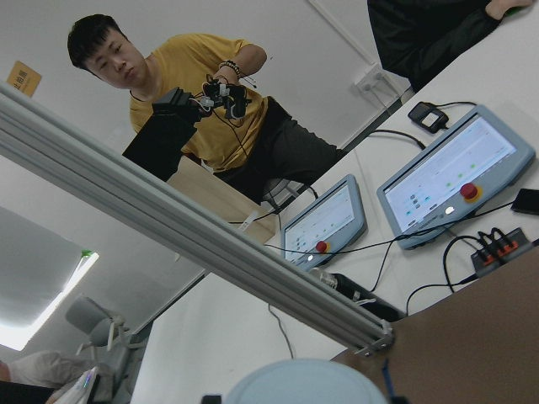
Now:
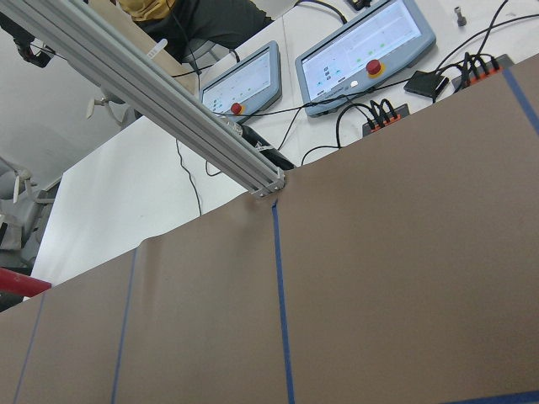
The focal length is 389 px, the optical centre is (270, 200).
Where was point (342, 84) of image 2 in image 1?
[435, 212]
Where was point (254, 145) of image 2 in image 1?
[352, 297]
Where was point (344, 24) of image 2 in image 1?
[424, 150]
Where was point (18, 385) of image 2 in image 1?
out of view
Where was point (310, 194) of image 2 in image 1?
[429, 352]
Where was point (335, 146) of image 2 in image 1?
[444, 283]
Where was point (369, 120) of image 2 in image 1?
[478, 251]
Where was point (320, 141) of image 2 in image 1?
[423, 278]
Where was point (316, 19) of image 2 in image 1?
[390, 148]
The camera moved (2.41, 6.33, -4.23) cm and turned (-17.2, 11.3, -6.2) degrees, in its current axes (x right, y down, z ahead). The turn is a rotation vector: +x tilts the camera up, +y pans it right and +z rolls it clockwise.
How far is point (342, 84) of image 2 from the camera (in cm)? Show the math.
Same point in image 1: (435, 212)
Lens distortion: small
Without the rotation = (435, 212) rotated by (17.2, -11.3, 6.2) degrees = (358, 109)
Disparity in y = 109 − 84 = 25 px
Pixels from centre = 109 − 200 = -91 px
Depth = (focal length × move down − pixels from centre × move ahead) / disparity = (389 × 6.33 − (-91) × (-4.23)) / 25 = (2462.37 − 384.93) / 25 = 2077.44 / 25 = 83.1 cm
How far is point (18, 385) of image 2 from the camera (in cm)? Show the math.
Same point in image 1: out of view, so can't triangulate
Depth by eye ≈ 96.4 cm
